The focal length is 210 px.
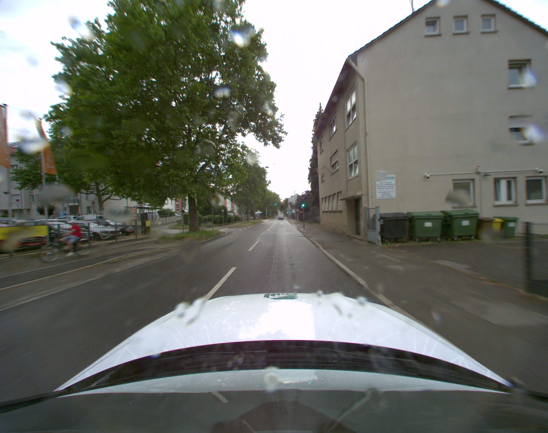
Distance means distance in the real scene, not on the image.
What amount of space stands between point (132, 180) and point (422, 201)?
1834 centimetres

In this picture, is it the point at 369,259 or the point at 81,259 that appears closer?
the point at 369,259

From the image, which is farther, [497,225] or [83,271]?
[497,225]

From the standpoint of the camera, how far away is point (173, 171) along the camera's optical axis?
1123cm

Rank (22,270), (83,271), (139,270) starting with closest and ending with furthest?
(139,270) < (83,271) < (22,270)

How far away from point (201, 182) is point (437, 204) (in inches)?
614

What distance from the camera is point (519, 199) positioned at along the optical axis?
1050cm

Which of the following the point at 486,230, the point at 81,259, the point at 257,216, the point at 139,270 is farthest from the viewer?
the point at 257,216

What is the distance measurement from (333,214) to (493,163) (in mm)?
9393

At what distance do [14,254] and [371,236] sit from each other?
16218 mm

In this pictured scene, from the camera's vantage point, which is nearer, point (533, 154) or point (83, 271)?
point (83, 271)

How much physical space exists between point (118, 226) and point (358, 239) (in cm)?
1657

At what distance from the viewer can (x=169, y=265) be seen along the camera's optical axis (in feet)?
21.8

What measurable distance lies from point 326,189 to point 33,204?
53.8 meters

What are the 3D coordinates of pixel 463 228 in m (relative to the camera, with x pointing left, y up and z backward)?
(-8.54, -0.59, -9.45)

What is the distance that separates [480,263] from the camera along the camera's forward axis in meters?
5.67

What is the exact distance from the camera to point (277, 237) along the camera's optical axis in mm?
14354

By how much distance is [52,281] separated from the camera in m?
5.46

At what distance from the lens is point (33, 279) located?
5.73 m

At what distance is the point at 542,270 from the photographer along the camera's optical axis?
3.48 metres

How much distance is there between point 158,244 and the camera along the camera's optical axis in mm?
12421

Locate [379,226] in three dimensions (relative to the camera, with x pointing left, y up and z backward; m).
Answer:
(-4.59, -0.49, -9.27)

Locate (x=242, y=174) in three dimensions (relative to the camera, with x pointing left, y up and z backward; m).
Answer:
(4.05, 4.51, -23.27)
